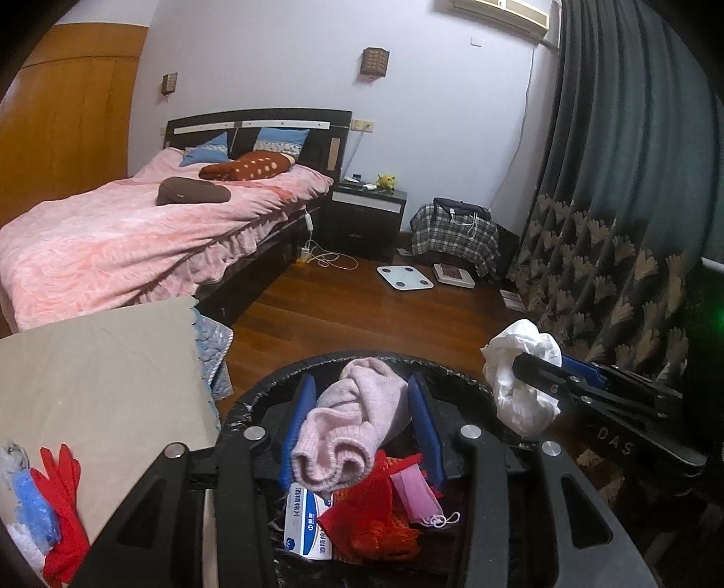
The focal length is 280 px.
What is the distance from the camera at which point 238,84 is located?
162.3 centimetres

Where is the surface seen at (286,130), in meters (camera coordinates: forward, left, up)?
(1.727, 0.570, 1.347)

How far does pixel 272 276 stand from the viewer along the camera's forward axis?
1.411 m

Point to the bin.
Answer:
(456, 368)

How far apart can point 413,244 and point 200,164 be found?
5.521 ft

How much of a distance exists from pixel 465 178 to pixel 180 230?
1865mm

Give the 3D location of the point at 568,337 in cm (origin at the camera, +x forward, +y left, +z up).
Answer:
(104.5, -97.5, -13.7)

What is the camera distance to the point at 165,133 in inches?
72.75

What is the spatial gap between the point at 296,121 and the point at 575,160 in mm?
1925

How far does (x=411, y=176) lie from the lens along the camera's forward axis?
186.6 centimetres

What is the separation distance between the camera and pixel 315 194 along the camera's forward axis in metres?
1.642

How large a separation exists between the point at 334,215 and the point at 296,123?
0.851m

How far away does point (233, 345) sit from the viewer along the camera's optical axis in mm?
997

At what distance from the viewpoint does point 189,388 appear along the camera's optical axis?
265 millimetres

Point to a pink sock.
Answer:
(349, 430)

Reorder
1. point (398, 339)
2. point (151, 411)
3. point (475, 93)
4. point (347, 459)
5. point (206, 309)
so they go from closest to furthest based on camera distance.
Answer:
point (347, 459)
point (151, 411)
point (206, 309)
point (398, 339)
point (475, 93)

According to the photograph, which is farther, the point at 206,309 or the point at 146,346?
the point at 206,309

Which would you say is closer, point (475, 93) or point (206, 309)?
point (206, 309)

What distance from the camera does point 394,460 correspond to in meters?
0.332
